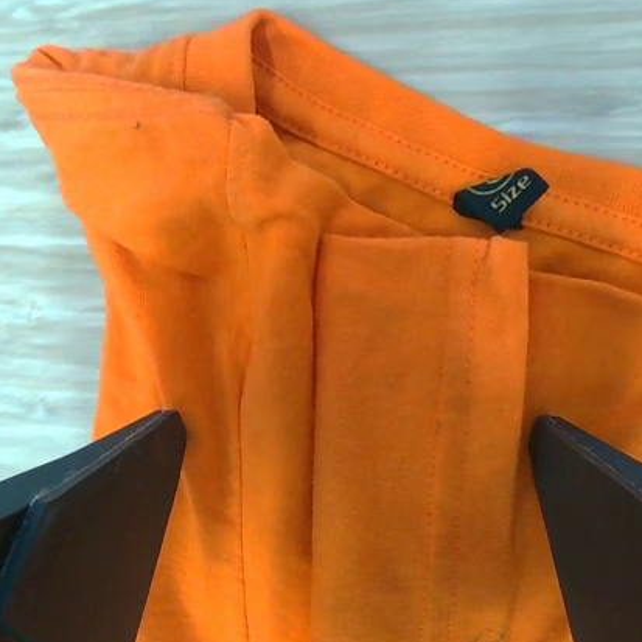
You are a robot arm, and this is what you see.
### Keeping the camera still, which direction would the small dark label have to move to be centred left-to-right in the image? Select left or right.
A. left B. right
A

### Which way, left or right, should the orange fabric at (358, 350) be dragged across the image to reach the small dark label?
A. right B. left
A

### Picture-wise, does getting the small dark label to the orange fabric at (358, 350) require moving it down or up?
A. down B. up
A

